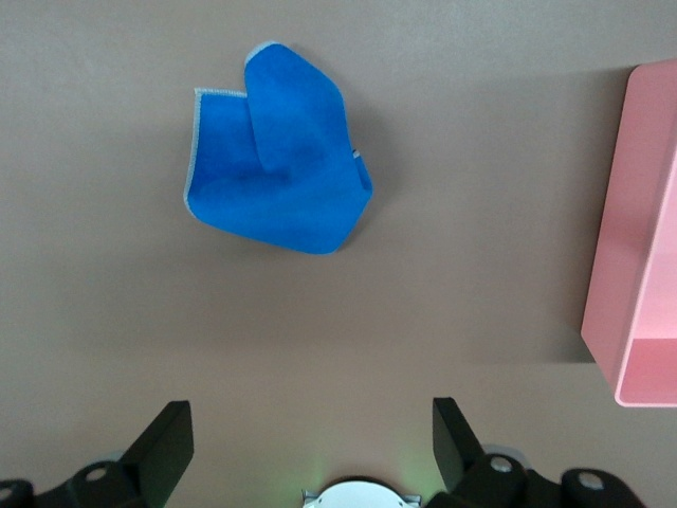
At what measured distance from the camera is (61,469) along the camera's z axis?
67.9 cm

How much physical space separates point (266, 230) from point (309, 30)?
7.74 inches

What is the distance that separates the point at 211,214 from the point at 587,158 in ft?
1.260

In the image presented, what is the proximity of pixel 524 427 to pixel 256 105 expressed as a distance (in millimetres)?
528

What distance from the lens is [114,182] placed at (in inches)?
18.13

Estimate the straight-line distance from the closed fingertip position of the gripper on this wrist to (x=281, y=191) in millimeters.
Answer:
258

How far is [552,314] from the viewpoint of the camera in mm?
481

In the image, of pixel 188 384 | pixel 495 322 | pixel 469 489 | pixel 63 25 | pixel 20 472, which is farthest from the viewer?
pixel 20 472

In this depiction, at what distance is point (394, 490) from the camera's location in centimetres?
62.9

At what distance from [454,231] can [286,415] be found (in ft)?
1.157

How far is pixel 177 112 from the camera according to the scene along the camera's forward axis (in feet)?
1.386

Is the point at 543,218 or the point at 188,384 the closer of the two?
the point at 543,218

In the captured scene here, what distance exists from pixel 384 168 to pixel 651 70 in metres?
0.241

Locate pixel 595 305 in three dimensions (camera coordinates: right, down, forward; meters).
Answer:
(0.280, 0.055, 0.447)

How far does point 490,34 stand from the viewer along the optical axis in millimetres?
369

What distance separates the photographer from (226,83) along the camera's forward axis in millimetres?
407

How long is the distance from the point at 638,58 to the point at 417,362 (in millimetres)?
392

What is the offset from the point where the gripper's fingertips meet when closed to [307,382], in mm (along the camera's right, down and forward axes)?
(-35, 113, 392)

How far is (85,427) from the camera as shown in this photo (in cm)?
63.1

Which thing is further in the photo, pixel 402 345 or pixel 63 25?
pixel 402 345

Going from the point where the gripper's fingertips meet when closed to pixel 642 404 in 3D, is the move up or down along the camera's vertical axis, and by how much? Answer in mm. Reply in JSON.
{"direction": "down", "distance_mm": 87}

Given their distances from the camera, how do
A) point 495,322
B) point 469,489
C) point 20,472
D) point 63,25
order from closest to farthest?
1. point 469,489
2. point 63,25
3. point 495,322
4. point 20,472

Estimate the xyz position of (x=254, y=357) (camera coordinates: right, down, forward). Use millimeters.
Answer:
(-115, 135, 545)

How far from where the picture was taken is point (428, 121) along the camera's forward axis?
40.5cm

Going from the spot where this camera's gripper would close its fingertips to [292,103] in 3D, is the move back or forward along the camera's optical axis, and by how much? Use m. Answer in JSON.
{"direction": "forward", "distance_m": 0.202}

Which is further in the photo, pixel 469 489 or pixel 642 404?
pixel 642 404

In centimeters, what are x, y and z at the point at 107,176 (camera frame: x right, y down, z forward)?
(-26.3, -8.9, 45.8)
